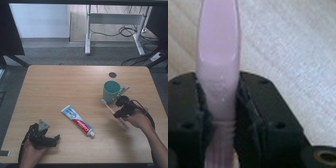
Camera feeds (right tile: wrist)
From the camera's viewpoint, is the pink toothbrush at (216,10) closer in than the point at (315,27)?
yes

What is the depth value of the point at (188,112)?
7.8 cm

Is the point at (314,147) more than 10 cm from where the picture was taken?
no

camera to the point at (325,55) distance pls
15.5 cm

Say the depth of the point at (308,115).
15.4 cm

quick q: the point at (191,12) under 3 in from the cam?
no

